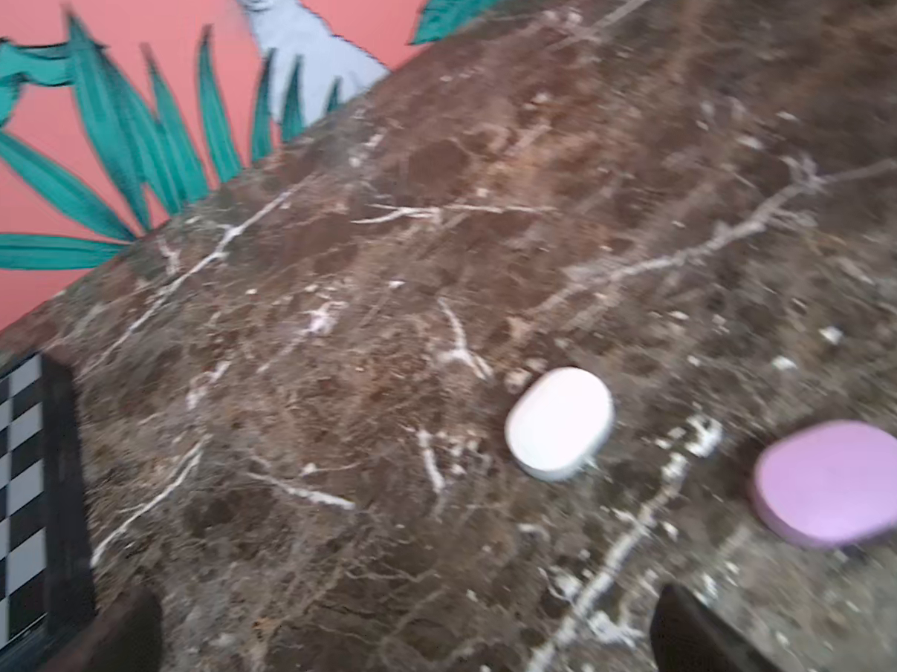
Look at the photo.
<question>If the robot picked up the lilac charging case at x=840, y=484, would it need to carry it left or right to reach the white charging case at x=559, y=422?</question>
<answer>left</answer>
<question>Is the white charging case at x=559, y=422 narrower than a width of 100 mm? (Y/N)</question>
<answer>Y</answer>
